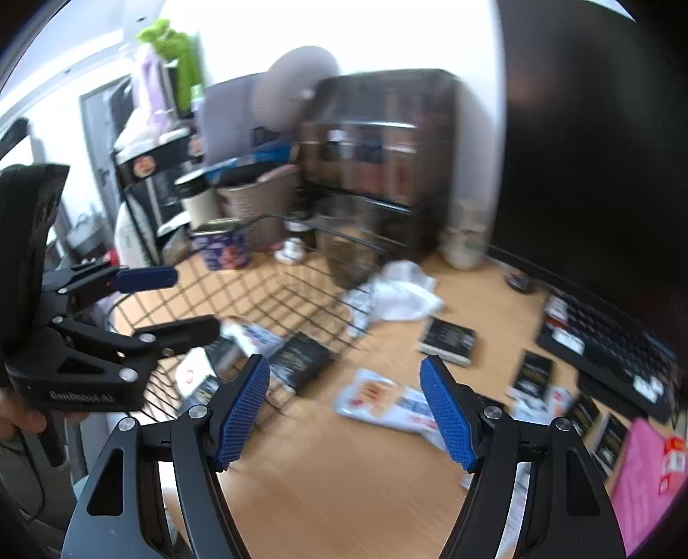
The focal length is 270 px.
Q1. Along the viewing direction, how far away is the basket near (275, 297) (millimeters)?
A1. 402 millimeters.

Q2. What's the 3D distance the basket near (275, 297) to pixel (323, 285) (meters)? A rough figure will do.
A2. 0.08 meters.

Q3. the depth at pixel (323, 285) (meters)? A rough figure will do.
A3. 0.41 meters.

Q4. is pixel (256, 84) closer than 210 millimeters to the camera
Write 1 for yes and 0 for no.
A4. 0

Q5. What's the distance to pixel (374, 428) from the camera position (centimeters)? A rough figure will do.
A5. 23 centimeters.

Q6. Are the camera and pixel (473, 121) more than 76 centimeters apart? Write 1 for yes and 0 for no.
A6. 0

